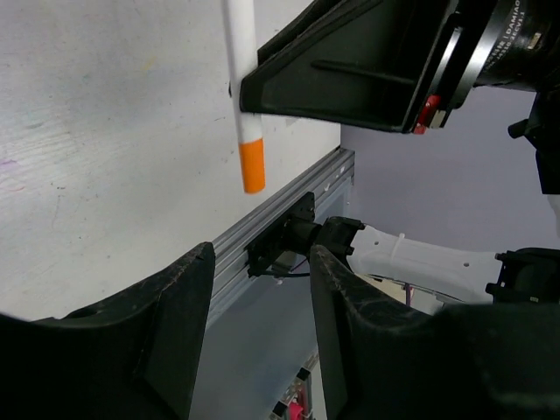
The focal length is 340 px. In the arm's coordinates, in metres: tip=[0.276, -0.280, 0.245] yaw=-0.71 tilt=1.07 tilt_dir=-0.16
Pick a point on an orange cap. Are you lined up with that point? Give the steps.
Orange cap: at (251, 152)
Spot straight below the gripper: (22, 172)
Gap right in the image ≈ 0.025 m
Gap up in the image ≈ 0.036 m
Image right, in the arm's axes = (cos(yaw), sin(yaw)) = (cos(-0.71), sin(-0.71)) = (0.758, -0.652)
Image up, in the arm's axes = (-sin(yaw), cos(yaw)) = (0.652, 0.758)
Move = gap right · image right + gap up · image up = 0.025 · (0.758, -0.652) + 0.036 · (0.652, 0.758) = (0.042, 0.011) m
Goal = tip + move = (0.276, -0.280) + (0.042, 0.011) = (0.318, -0.269) m
Distance to move = √(0.042² + 0.011²) = 0.043 m
Lined up (within 0.02 m)? 0.043 ≥ 0.02, so no
